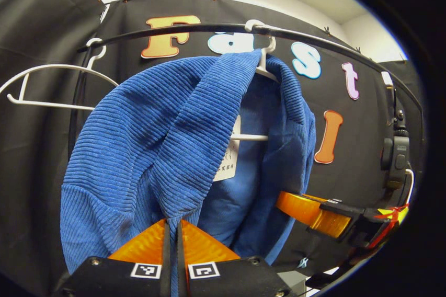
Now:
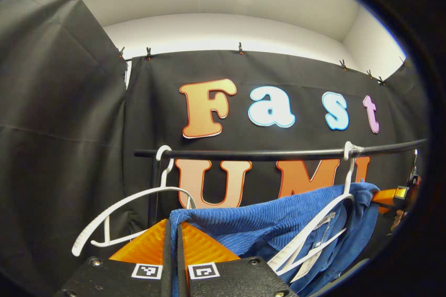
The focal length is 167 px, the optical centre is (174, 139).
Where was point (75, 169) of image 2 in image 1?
[37, 84]
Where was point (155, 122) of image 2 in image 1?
[119, 50]
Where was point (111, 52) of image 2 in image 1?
out of view
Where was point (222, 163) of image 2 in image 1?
hidden
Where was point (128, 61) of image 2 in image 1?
[107, 4]
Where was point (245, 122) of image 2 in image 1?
[204, 49]
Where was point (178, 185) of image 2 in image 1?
hidden
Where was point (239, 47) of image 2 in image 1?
out of view
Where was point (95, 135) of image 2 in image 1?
[62, 58]
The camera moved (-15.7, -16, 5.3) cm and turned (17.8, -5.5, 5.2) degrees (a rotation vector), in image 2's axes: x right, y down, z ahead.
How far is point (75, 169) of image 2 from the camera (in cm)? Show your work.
In image 1: (37, 84)
Lens distortion: too large to triangulate
Depth ≈ 50.1 cm
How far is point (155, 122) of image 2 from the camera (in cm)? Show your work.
In image 1: (119, 50)
Lens distortion: too large to triangulate
Depth ≈ 85.2 cm
